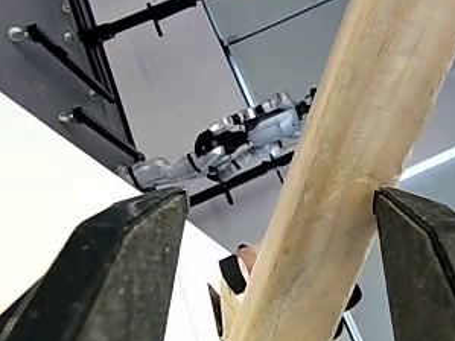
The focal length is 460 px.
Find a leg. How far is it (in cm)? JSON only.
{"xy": [338, 207], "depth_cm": 10.5}
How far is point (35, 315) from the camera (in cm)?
5.9
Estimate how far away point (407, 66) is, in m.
0.101
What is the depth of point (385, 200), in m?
0.095
